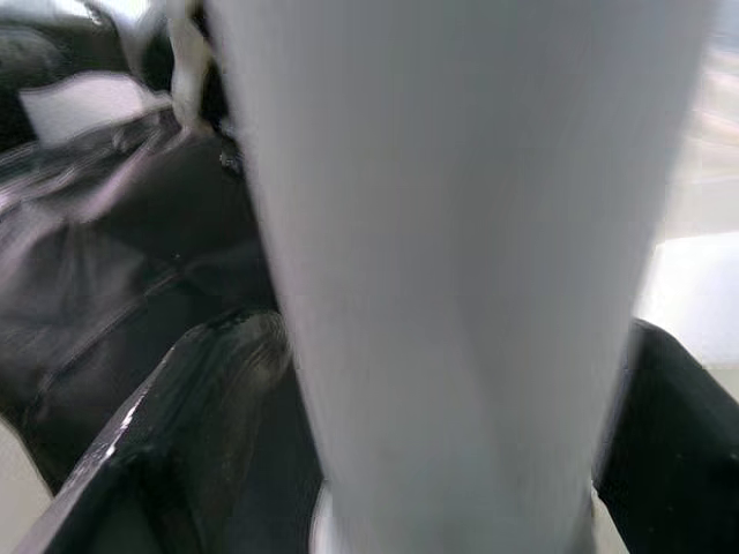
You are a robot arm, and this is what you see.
<question>How far off is the point at column 631, row 427 from whoever took this picture?</question>
<answer>Approximately 7.1 cm</answer>
<question>Depth of the point at column 701, row 389 from the viewer?</question>
<answer>Approximately 6.4 cm</answer>
<question>Say the depth of the point at column 352, row 515.</question>
<answer>Approximately 7.0 cm</answer>
<question>The point at column 428, row 529 is how far from the camera?</question>
<answer>Approximately 6.5 cm</answer>
<question>If I drew a straight line from the point at column 701, row 389 to the point at column 631, row 427, how long would it be?</question>
<answer>Approximately 1.2 cm</answer>
<question>how far away is the point at column 255, row 392 from the camera in this shot</question>
<answer>Approximately 7.9 cm</answer>
